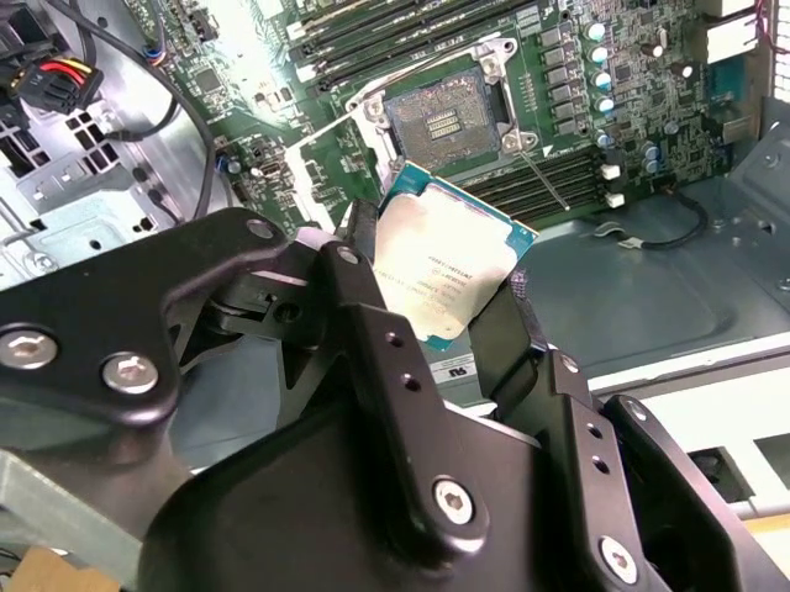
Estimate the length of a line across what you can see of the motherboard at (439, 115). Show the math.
Real size: about 30.1 cm
Endpoints: (205, 115), (707, 115)
Size in pixels = 707 - 205 = 502 px
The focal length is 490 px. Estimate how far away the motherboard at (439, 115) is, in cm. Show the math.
Depth = focal length * real size / size in pixels = 490 * 30.1 / 502 = 29.4 cm
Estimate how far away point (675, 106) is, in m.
0.285
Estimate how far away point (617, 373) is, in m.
0.209
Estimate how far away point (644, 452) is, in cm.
10.3
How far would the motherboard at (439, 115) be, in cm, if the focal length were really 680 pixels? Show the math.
Depth = focal length * real size / size in pixels = 680 * 30.1 / 502 = 40.8 cm
